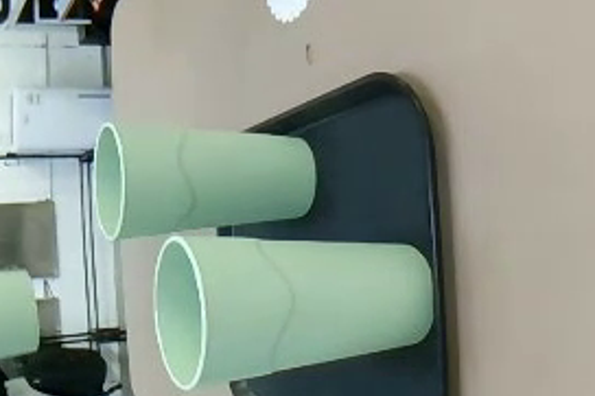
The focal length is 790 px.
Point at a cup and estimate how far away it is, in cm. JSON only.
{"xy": [243, 305], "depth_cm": 41.6}
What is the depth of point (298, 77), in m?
0.624
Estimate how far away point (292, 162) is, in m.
0.591
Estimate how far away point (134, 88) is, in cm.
103.3
